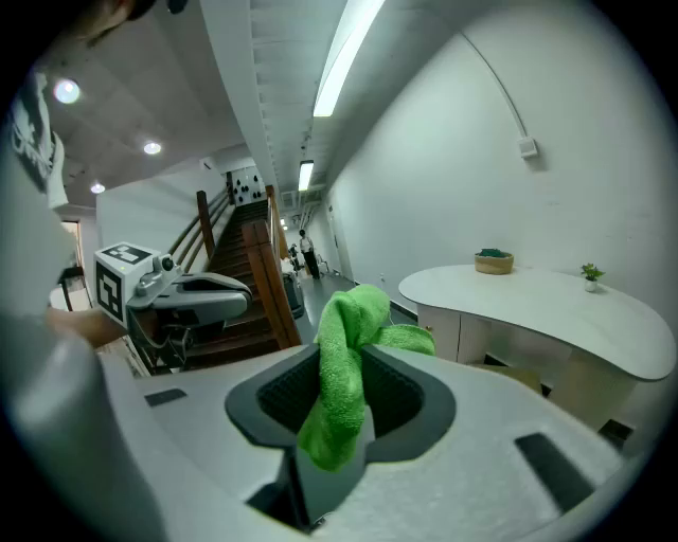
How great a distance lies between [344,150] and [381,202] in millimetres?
1288

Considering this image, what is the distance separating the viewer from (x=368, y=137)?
1.57m

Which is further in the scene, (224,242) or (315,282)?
(315,282)

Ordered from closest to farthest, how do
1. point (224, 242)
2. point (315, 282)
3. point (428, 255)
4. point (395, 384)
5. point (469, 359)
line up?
point (395, 384)
point (469, 359)
point (428, 255)
point (224, 242)
point (315, 282)

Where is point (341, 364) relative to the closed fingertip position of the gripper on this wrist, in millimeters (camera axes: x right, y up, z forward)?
(8, -10, -15)

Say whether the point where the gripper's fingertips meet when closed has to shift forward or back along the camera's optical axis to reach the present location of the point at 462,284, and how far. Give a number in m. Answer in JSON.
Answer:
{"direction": "forward", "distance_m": 0.546}

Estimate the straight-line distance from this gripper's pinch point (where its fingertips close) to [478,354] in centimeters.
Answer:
87.7

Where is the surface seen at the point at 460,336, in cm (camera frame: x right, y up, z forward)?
(53.5, -31.7, 58.2)

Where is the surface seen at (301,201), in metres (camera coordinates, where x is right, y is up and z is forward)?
(-1.113, 1.811, 4.267)

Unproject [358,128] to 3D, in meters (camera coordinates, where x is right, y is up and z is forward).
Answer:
(0.230, 1.768, 1.678)

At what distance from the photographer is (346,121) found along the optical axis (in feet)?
5.81

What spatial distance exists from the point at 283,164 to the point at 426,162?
2.54 meters

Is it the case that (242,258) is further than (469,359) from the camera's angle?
Yes

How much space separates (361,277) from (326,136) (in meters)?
2.48

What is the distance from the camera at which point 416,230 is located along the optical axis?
1348mm

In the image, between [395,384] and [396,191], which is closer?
[395,384]

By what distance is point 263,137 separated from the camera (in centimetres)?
145.0

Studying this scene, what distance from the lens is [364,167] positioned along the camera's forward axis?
1862 mm

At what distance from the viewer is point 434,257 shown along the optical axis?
122.3cm

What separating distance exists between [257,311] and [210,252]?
190.5 cm

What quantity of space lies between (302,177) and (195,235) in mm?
2134

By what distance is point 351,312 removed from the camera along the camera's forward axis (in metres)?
0.11

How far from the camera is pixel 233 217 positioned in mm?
3635

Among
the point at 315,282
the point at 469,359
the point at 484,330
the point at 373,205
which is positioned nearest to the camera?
the point at 484,330

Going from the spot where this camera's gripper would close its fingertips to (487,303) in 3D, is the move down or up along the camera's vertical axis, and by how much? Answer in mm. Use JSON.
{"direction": "down", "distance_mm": 85}

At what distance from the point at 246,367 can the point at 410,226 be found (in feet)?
5.19

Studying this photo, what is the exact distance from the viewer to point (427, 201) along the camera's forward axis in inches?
44.78
